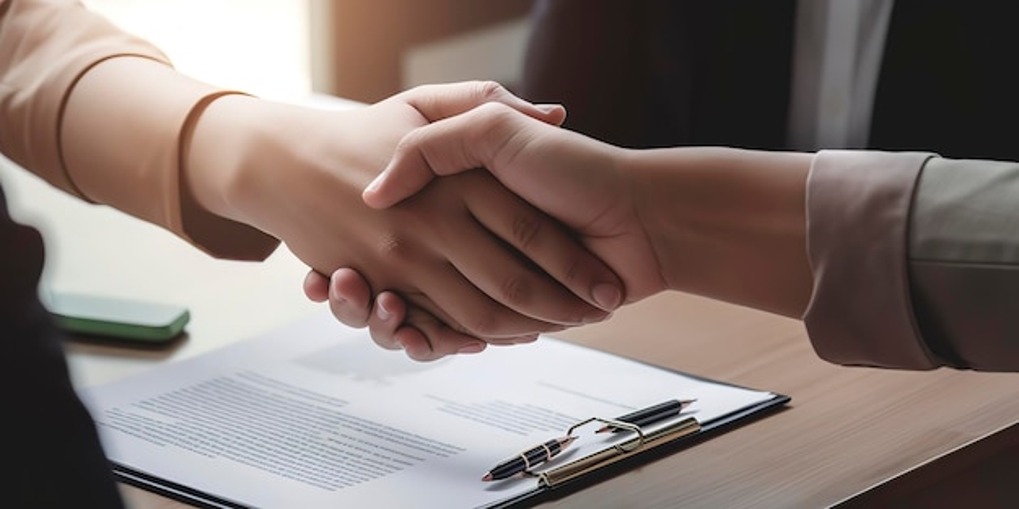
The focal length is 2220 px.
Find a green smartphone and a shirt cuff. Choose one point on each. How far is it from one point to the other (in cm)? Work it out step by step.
Green smartphone: pixel (118, 317), depth ≈ 124.6 cm
Shirt cuff: pixel (863, 259), depth ≈ 106.7 cm
Difference in the image plane ≈ 39.2 cm
Depth difference = 124.6 − 106.7 = 17.9 cm
Total distance = √(difference in the image plane² + depth difference²) = √(39.2² + 17.9²) = 43.1 cm
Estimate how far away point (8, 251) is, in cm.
81.2
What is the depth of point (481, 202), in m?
1.225
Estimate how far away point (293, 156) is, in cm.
127.8
